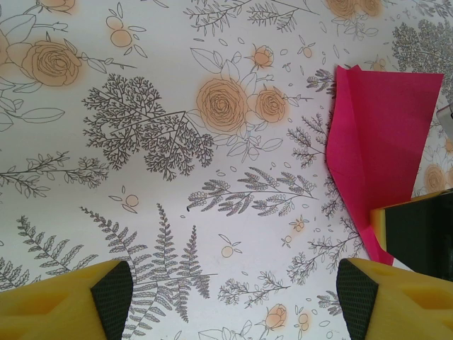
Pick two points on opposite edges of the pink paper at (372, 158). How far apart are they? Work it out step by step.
Actual span ≈ 7.9 cm
Endpoints: (327, 147), (416, 170)
Apparent span = √((416 - 327)² + (170 - 147)²) = 92 px
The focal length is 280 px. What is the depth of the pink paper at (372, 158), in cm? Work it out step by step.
Depth = focal length · actual span / apparent span = 280 · 7.9 / 92 = 24.0 cm
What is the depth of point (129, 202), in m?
0.17
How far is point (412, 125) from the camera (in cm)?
23.7
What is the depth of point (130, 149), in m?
0.17
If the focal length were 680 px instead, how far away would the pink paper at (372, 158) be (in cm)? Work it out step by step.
Depth = focal length · actual span / apparent span = 680 · 7.9 / 92 = 58.4 cm
